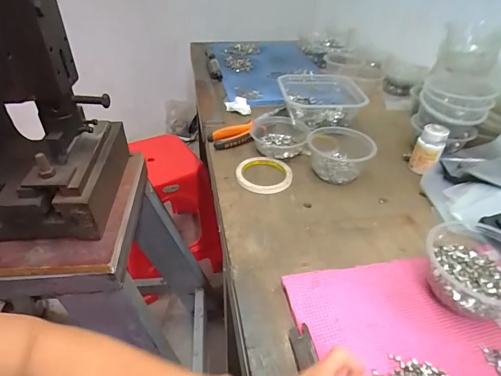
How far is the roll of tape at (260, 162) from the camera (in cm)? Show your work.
Edges: (236, 175), (292, 175)
True size ~ 10.1 cm
Size in pixels = 292 - 236 = 56 px
Focal length ~ 330 px
Distance from the camera = focal length * true size / size in pixels = 330 * 10.1 / 56 = 59.5 cm
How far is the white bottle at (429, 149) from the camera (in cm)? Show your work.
Edges: (439, 124), (417, 174)
True size ~ 9.7 cm
Size in pixels = sqrt((439 - 417)**2 + (174 - 124)**2) = 55 px
Distance from the camera = focal length * true size / size in pixels = 330 * 9.7 / 55 = 58.2 cm
